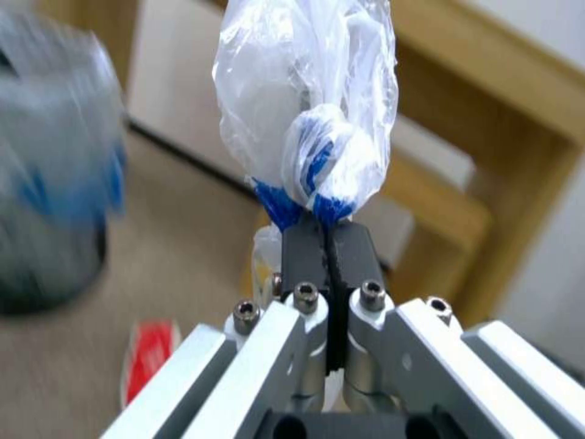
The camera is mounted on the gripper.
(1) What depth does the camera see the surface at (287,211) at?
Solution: Its depth is about 13.7 centimeters.
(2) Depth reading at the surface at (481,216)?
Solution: I'd say 79.9 centimeters.
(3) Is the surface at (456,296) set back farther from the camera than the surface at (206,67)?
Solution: no
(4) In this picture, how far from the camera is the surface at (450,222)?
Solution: It's roughly 82.0 centimeters from the lens.
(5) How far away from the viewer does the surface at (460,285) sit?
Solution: The camera is 93.4 centimeters from the surface at (460,285).
